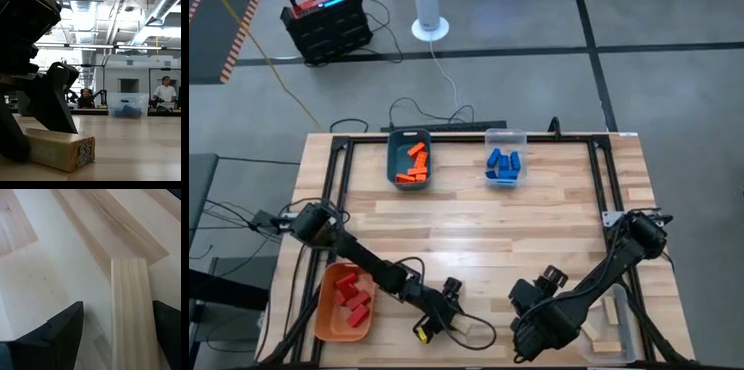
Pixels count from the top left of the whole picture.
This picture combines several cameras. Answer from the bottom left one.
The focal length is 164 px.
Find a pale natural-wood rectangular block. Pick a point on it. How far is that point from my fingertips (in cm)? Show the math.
Where the fingertips would meet: pixel (117, 309), depth ≈ 11.0 cm
Pale natural-wood rectangular block: pixel (132, 314), depth ≈ 9.5 cm
Forward = object depth − fingertip depth = 9.5 − 11.0 = -1.5 cm
Right of the fingertips ≈ 0.8 cm
Down from the fingertips ≈ 0.0 cm
Total distance = √(forward² + right² + down²) = √((-1.5)² + 0.8² + 0.0²) = 1.7 cm
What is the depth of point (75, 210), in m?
0.159
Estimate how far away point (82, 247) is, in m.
0.137
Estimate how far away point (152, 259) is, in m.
0.130
